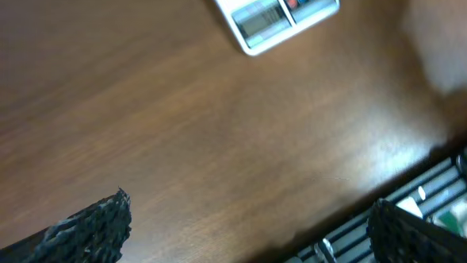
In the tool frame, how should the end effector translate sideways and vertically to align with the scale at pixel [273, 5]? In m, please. Move the gripper 0.026 m to the right and 0.058 m up.
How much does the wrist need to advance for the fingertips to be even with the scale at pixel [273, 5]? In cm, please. Around 31.0 cm to go.
